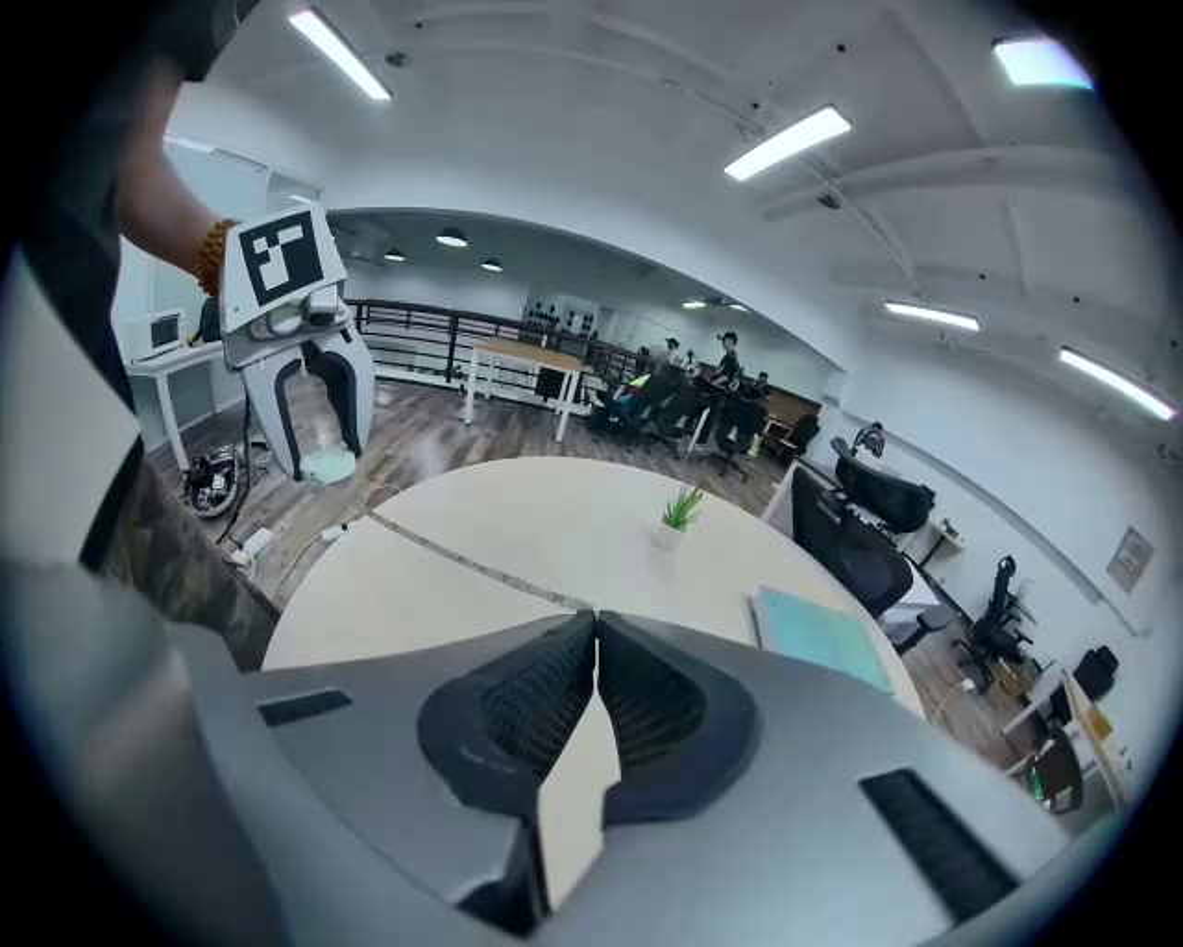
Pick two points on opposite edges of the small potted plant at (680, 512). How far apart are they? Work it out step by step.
Actual size ~ 12.1 cm
Endpoints: (663, 548), (694, 486)
Size in the image = sqrt((694 - 663)**2 + (548 - 486)**2) = 69 px
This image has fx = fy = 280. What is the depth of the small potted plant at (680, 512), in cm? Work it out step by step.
Distance = focal length * actual size / size in the image = 280 * 12.1 / 69 = 49.1 cm
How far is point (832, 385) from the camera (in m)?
4.11
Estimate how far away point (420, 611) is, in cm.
25.7
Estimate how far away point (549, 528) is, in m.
0.45
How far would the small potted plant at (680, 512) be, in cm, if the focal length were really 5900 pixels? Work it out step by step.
Distance = focal length * actual size / size in the image = 5900 * 12.1 / 69 = 1034.6 cm
